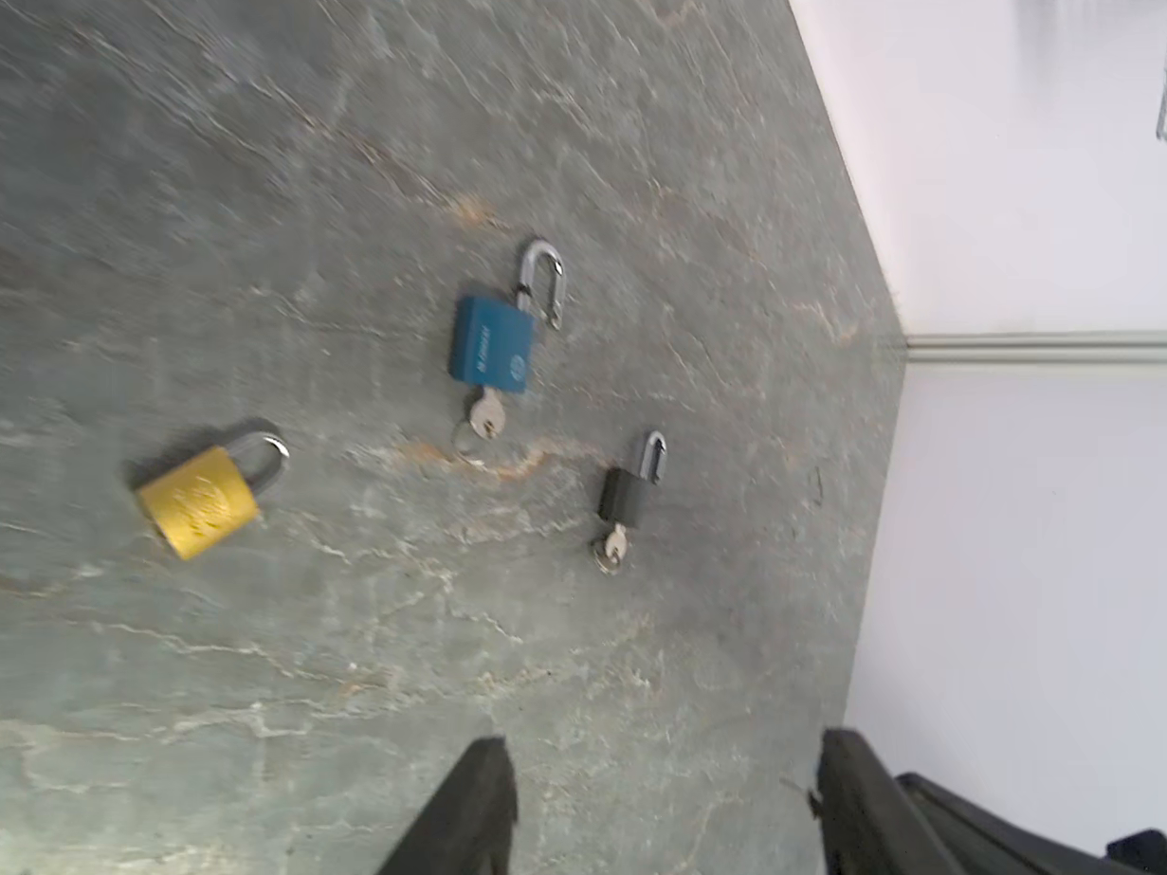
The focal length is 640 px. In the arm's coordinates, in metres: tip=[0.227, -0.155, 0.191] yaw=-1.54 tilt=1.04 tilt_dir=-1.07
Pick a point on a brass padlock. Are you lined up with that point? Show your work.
Brass padlock: pixel (203, 500)
Spot straight below the gripper: (147, 569)
Error right in the image ≈ 0.011 m
Error up in the image ≈ 0.019 m
Image right, in the arm's axes = (cos(yaw), sin(yaw)) = (cos(-1.54), sin(-1.54)) = (0.031, -1.000)
Image up, in the arm's axes = (-sin(yaw), cos(yaw)) = (1.000, 0.031)
Move = error right × image right + error up × image up = 0.011 × (0.031, -1.000) + 0.019 × (1.000, 0.031) = (0.019, -0.010) m
Target = tip + move = (0.227, -0.155) + (0.019, -0.010) = (0.246, -0.165) m
Distance to move = √(0.019² + (-0.010)²) = 0.021 m
Lined up (within 0.02 m)? 0.021 ≥ 0.02, so no
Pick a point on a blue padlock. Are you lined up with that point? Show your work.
Blue padlock: pixel (494, 330)
Spot straight below the gripper: (147, 569)
Error right in the image ≈ 0.120 m
Error up in the image ≈ 0.071 m
Image right, in the arm's axes = (cos(yaw), sin(yaw)) = (cos(-1.54), sin(-1.54)) = (0.031, -1.000)
Image up, in the arm's axes = (-sin(yaw), cos(yaw)) = (1.000, 0.031)
Move = error right × image right + error up × image up = 0.120 × (0.031, -1.000) + 0.071 × (1.000, 0.031) = (0.075, -0.118) m
Target = tip + move = (0.227, -0.155) + (0.075, -0.118) = (0.302, -0.273) m
Distance to move = √(0.075² + (-0.118)²) = 0.140 m
Lined up (within 0.02 m)? 0.140 ≥ 0.02, so no
